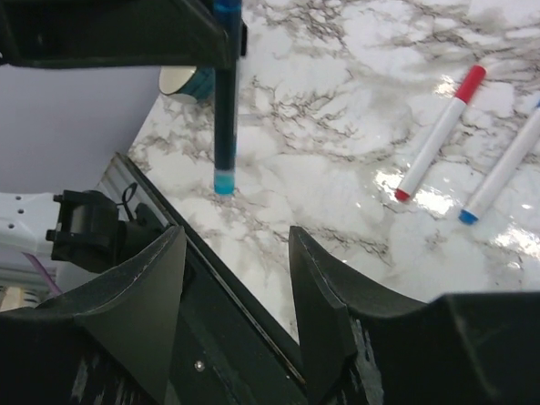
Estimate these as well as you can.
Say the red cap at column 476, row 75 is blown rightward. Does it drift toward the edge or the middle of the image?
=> the edge
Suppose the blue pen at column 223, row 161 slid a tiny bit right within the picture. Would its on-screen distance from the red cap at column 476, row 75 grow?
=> no
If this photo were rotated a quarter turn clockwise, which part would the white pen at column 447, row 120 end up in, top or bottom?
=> bottom
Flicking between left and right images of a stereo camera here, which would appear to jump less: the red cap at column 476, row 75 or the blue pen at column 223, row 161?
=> the red cap
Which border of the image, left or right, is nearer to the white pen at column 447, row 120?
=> right
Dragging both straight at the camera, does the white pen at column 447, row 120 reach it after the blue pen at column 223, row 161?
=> yes
